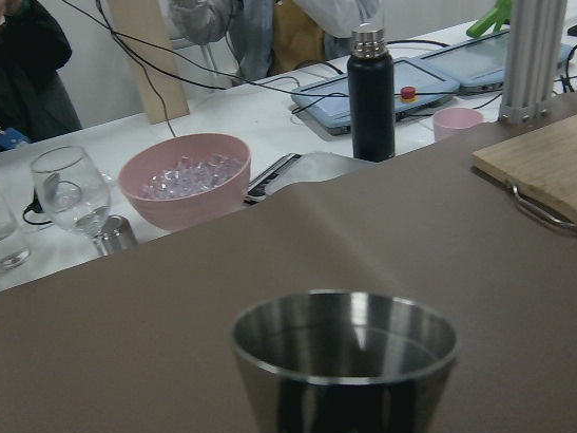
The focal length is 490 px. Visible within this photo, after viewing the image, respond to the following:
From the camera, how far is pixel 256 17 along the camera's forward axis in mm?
1418

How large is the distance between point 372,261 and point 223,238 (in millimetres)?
170

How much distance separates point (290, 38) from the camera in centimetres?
143.4

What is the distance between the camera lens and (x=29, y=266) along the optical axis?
28.43 inches

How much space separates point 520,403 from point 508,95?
44.0cm

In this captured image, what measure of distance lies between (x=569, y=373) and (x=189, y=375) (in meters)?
0.29

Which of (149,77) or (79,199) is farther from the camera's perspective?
(149,77)

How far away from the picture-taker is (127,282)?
0.51 metres

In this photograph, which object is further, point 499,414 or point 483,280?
point 483,280

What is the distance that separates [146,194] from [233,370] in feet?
1.29

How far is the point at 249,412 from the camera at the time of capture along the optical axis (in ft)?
1.20

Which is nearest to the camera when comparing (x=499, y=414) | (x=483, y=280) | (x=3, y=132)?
(x=499, y=414)

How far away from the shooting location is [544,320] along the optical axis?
39.7cm

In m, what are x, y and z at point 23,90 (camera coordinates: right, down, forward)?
(-0.652, -0.311, 1.214)

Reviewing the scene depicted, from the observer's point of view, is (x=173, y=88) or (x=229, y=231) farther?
(x=173, y=88)

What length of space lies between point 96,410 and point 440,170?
45.0 cm

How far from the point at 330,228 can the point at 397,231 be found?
0.07 meters

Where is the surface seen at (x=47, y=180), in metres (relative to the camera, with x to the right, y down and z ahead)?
(-0.268, -0.041, 0.549)

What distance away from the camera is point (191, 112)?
3.718ft

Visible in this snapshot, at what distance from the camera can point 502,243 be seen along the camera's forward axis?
479 mm

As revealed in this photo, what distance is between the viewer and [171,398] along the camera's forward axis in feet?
1.26

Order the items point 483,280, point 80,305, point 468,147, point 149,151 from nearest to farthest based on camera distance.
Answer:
1. point 483,280
2. point 80,305
3. point 468,147
4. point 149,151

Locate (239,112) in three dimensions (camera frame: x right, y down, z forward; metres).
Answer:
(-0.108, -0.231, 1.095)
